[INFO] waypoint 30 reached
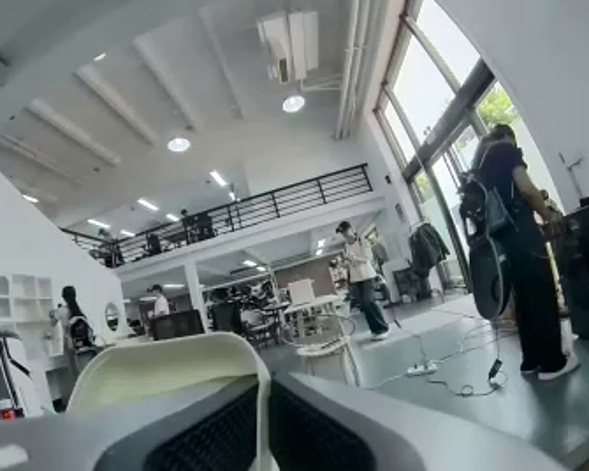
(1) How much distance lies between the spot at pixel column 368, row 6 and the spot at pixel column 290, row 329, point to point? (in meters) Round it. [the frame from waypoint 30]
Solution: 5.3 metres
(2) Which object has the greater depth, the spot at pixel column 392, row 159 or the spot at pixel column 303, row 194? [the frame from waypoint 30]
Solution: the spot at pixel column 303, row 194
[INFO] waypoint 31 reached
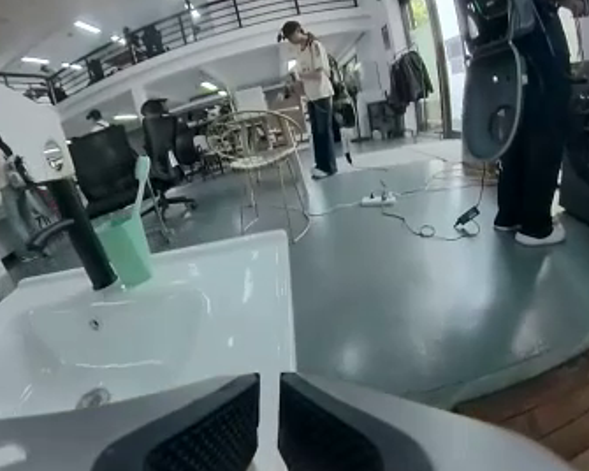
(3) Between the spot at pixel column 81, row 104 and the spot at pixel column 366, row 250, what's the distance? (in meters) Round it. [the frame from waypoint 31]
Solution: 6.8 metres
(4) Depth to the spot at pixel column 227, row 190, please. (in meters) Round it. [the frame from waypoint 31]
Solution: 3.1 metres
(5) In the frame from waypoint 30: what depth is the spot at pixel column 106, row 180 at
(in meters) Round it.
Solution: 6.5 metres
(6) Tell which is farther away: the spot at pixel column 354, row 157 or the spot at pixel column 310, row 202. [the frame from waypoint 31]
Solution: the spot at pixel column 354, row 157
